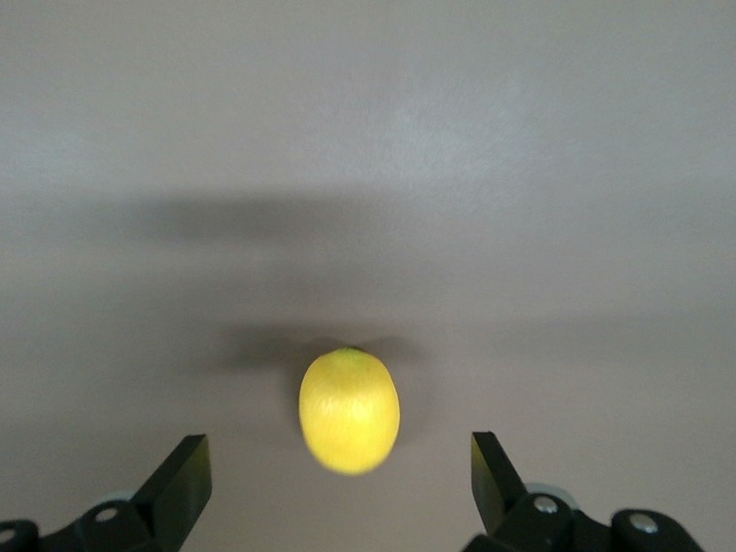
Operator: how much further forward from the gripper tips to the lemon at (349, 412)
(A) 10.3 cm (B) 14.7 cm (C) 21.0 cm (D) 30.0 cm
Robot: (A) 10.3 cm
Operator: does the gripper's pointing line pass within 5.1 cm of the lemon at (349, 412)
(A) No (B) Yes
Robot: (B) Yes
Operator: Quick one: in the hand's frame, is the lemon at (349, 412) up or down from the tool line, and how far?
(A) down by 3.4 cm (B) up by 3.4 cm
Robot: (A) down by 3.4 cm
